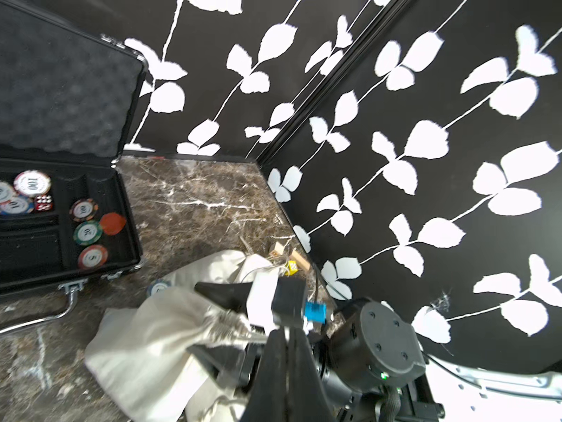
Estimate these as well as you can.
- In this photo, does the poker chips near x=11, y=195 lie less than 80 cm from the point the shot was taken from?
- yep
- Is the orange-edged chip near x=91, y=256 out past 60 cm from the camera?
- nope
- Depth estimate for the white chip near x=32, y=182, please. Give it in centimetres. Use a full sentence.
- From where the picture was taken, the white chip near x=32, y=182 is about 38.6 cm away.
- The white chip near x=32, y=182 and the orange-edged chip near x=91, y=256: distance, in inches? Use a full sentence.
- The distance from the white chip near x=32, y=182 to the orange-edged chip near x=91, y=256 is 5.7 in.
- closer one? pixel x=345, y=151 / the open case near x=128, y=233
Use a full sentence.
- Between the open case near x=128, y=233 and pixel x=345, y=151, the nearer to the camera turns out to be the open case near x=128, y=233.
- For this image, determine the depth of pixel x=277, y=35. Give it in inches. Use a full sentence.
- Pixel x=277, y=35 has a depth from the camera of 20.9 in.
